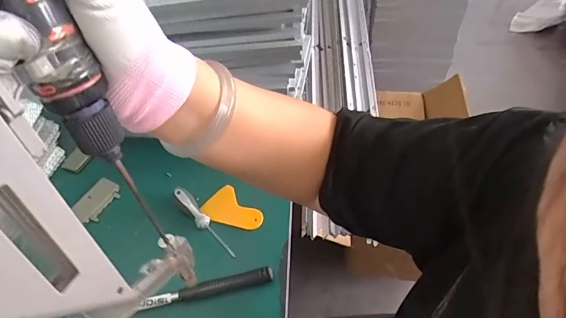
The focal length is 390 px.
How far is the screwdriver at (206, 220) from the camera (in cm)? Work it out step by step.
Opposite edges: (180, 187), (233, 258)
Real size across the line of sight ≈ 14.2 cm
Size in the image = √((233 - 180)² + (258 - 187)²) = 89 px
Distance from the camera = focal length × real size / size in the image = 390 × 14.2 / 89 = 62.2 cm
